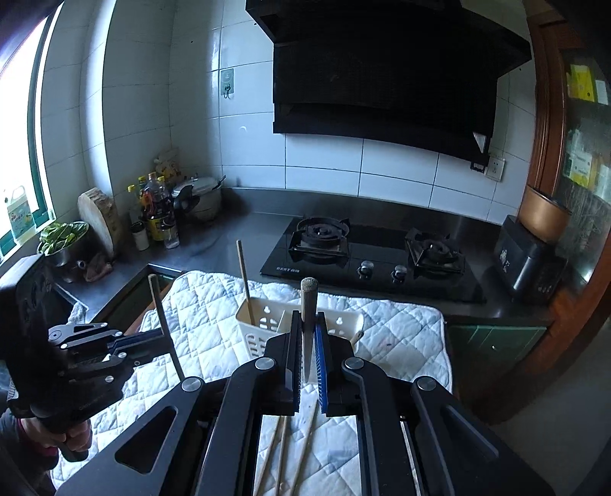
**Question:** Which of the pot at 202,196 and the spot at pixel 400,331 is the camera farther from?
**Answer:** pot at 202,196

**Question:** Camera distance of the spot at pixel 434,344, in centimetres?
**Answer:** 45.1

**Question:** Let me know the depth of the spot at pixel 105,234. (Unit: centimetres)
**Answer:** 63.3

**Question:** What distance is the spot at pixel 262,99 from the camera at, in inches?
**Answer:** 32.6

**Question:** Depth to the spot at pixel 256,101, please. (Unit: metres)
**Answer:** 0.840

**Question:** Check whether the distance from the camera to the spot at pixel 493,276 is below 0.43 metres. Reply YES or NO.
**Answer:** NO.

